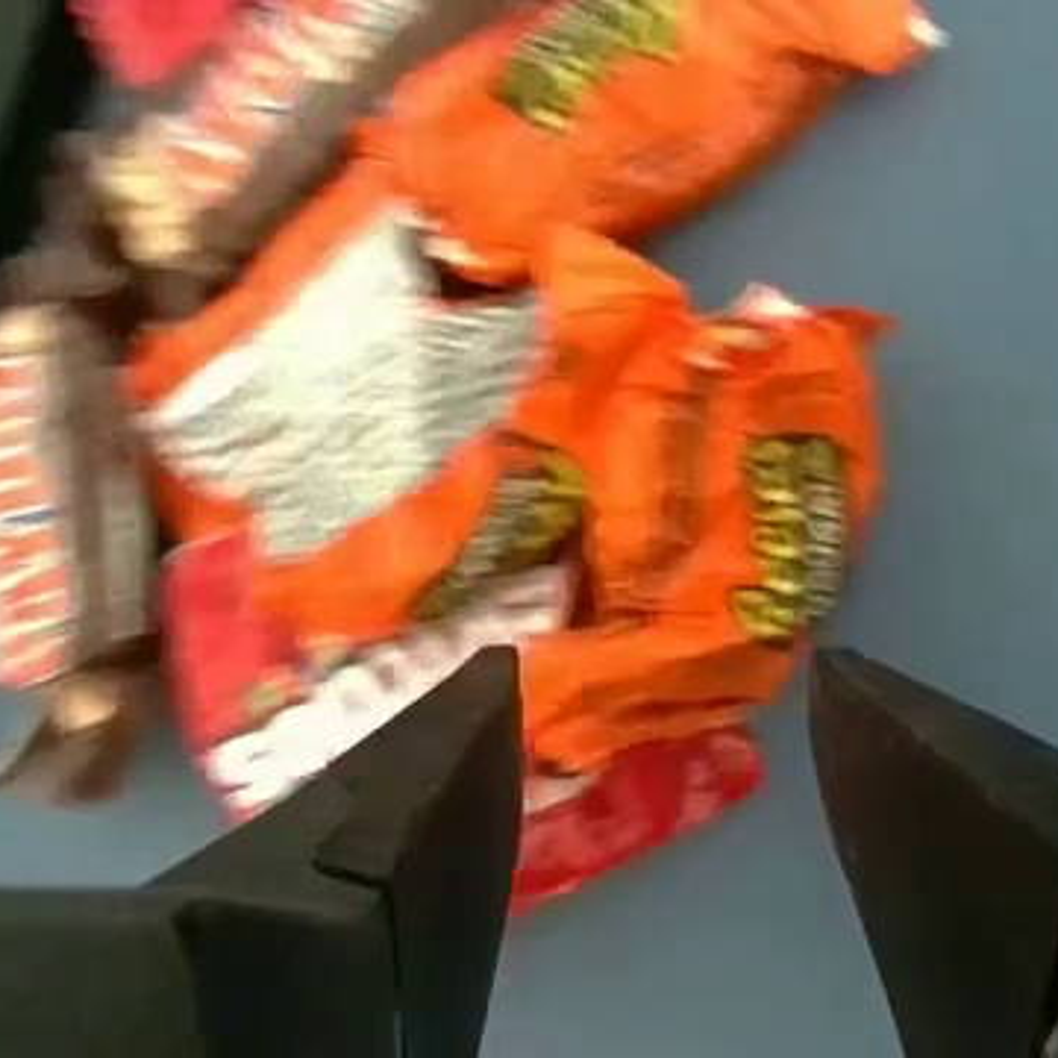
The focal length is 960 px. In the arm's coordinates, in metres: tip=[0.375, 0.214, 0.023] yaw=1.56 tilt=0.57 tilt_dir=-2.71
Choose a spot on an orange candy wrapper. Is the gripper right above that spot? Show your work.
Orange candy wrapper: at (612, 104)
Spot straight below the gripper: (691, 703)
Gap right in the image ≈ -0.008 m
Gap up in the image ≈ 0.080 m
Image right, in the arm's axes = (cos(yaw), sin(yaw)) = (cos(1.56), sin(1.56)) = (0.011, 1.000)
Image up, in the arm's axes = (-sin(yaw), cos(yaw)) = (-1.000, 0.011)
Move = gap right * image right + gap up * image up = -0.008 * (0.011, 1.000) + 0.080 * (-1.000, 0.011) = (-0.080, -0.007) m
Target = tip + move = (0.375, 0.214) + (-0.080, -0.007) = (0.295, 0.207) m
Distance to move = sqrt((-0.080)^2 + (-0.007)^2) = 0.080 m
Lined up (within 0.02 m)? 0.080 >= 0.02, so no
